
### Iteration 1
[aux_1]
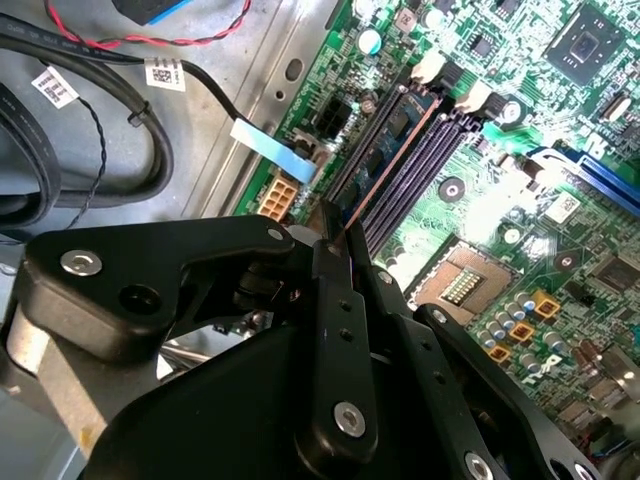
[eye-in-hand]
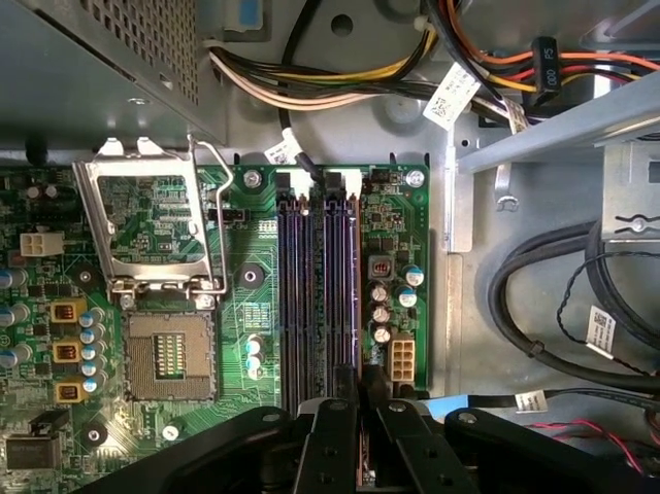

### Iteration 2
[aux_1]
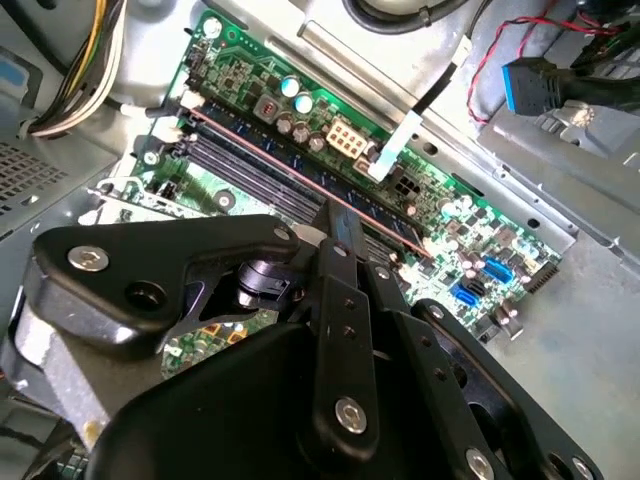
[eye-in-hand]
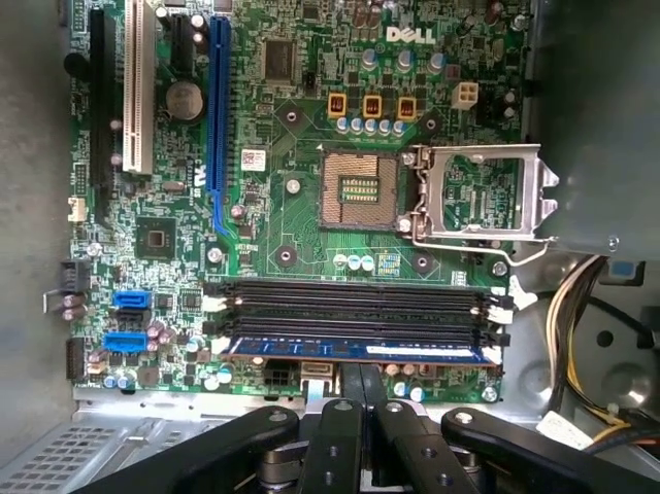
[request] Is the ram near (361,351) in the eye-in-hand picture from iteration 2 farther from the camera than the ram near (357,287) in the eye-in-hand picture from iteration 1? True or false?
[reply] True.
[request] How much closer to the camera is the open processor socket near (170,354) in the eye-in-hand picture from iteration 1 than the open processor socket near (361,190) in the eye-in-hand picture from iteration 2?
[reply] 3.6 centimeters.
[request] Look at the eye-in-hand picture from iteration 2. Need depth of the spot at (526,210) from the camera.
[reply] 20.1 centimeters.
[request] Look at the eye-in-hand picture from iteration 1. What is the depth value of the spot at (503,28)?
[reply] 14.9 centimeters.
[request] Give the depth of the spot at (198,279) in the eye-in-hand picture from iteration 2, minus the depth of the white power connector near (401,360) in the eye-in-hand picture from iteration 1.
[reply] 4.9 centimeters.
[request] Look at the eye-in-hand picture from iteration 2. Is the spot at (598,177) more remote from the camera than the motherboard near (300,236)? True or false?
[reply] False.
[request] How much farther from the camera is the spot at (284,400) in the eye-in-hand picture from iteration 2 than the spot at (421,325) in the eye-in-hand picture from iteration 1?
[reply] 4.3 centimeters.
